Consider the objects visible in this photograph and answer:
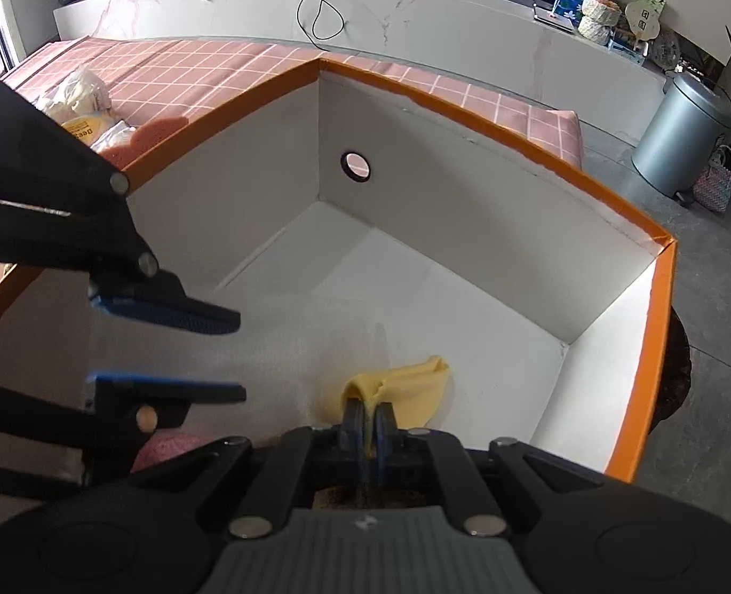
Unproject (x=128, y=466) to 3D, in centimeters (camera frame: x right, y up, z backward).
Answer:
(-7.6, -5.3, -10.4)

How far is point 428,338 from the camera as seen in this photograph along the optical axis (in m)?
0.239

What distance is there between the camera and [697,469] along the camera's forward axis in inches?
23.44

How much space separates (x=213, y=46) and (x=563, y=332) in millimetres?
570

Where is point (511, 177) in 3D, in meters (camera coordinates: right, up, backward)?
(0.074, 0.061, -0.188)

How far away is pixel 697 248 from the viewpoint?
94.6 cm

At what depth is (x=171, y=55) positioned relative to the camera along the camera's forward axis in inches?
18.05

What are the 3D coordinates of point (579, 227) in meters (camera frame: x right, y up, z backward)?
(0.108, 0.036, -0.181)

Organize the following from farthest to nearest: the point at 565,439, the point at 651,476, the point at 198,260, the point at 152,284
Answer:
the point at 651,476 > the point at 198,260 > the point at 565,439 > the point at 152,284

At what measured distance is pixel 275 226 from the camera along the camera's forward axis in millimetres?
265

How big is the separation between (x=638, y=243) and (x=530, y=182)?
0.063 m

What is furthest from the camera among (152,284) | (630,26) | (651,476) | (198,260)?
(630,26)

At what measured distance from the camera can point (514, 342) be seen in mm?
240

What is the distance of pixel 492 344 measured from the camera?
23.9 cm

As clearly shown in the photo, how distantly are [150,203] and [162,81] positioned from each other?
1.240 ft

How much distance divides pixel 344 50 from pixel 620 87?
1.016 metres

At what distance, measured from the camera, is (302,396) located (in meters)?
0.208

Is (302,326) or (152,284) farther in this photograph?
(302,326)

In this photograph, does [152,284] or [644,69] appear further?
[644,69]

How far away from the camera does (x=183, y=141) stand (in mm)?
158

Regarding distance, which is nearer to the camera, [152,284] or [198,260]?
[152,284]

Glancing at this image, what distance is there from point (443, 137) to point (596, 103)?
1.361 metres

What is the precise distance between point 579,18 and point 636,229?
4.901 ft
